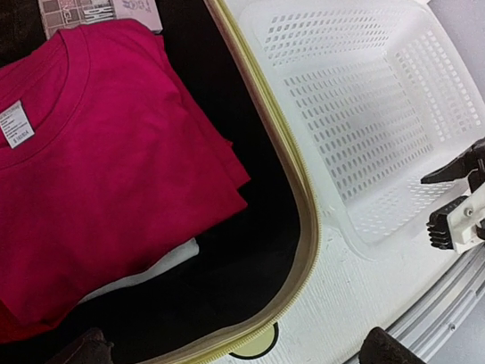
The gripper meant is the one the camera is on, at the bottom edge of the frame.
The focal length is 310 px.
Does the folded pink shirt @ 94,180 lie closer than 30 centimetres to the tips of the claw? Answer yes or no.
Yes
